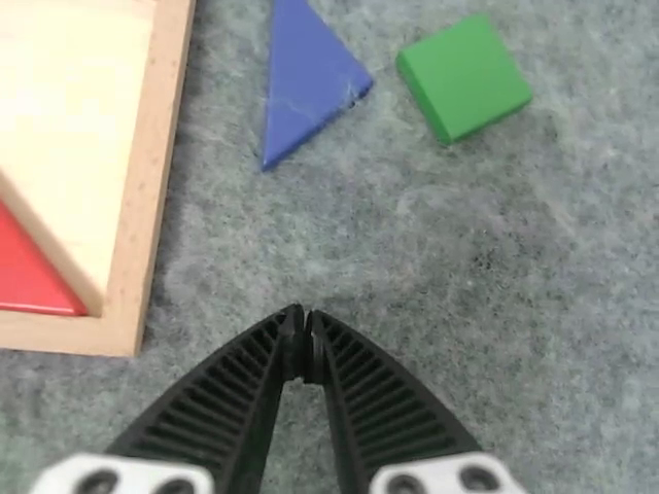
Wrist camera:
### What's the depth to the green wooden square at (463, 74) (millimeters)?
~165 millimeters

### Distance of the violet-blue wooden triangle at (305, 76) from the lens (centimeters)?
~15.6 centimeters

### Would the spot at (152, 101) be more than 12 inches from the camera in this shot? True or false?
false

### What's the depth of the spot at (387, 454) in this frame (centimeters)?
~8.1 centimeters

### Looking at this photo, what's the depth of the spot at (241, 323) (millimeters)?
~146 millimeters

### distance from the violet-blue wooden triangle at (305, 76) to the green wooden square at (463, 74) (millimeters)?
~56 millimeters

